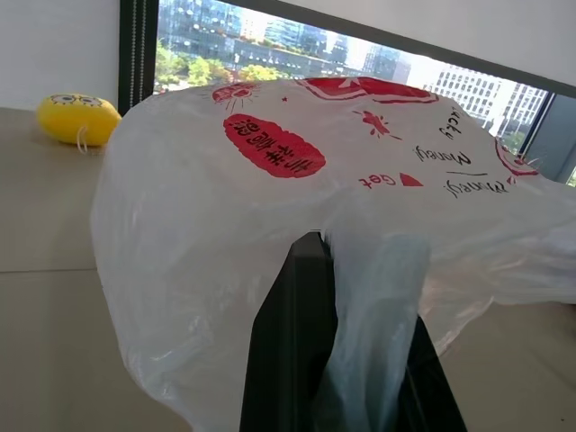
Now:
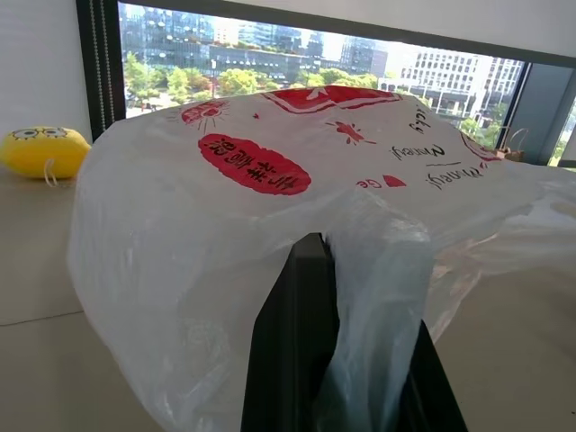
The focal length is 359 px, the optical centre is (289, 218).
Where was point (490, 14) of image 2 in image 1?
[518, 42]
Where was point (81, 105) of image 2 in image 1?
[113, 81]
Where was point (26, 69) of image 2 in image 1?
[66, 40]
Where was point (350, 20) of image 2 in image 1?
[381, 31]
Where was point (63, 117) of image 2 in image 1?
[94, 90]
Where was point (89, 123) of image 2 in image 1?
[117, 100]
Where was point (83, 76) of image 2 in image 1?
[118, 53]
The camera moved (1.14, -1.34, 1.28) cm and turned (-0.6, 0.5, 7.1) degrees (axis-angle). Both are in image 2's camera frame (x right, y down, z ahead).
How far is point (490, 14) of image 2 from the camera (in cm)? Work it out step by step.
Same point in image 1: (518, 42)
Lens distortion: small
With the camera's turn undone = (518, 42) rotated by (0.6, -0.5, -7.1) degrees = (491, 11)
Shift in y = 11 - 14 = -3 px, too small to triangulate
Depth: about 89.3 cm
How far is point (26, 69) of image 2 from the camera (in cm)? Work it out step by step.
Same point in image 1: (66, 40)
Lens distortion: too large to triangulate
Depth: about 49.4 cm
